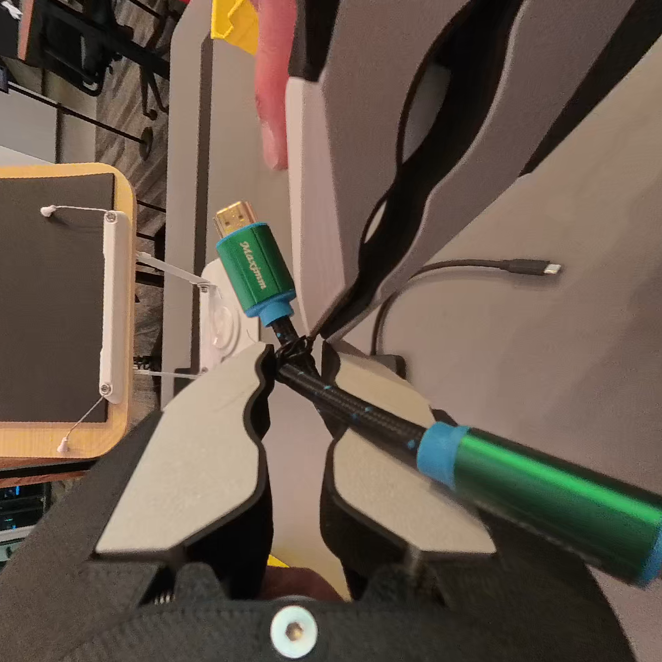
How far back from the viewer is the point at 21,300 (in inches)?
15.83

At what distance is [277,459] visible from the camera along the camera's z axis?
437mm

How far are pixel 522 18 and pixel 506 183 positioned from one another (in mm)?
31

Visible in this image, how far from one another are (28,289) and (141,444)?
45.5 cm

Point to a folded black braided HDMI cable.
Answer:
(362,403)

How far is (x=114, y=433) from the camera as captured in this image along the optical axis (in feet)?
1.25

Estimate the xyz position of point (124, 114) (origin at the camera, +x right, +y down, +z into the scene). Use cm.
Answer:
(-199.9, -202.5, 363.6)

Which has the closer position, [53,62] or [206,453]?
[206,453]

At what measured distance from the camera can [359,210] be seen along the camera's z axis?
0.296ft

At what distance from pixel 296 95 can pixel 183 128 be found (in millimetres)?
787

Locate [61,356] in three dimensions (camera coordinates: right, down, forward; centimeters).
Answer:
(-30.4, 3.0, 38.9)

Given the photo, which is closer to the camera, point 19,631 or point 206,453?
point 19,631

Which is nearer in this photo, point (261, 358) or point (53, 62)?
point (261, 358)

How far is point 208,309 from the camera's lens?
0.57m

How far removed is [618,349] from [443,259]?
0.13m

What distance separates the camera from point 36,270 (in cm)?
40.8

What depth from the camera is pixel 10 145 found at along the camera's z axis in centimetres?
446.6

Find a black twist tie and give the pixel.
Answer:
(293, 348)

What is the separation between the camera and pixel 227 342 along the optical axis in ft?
1.73
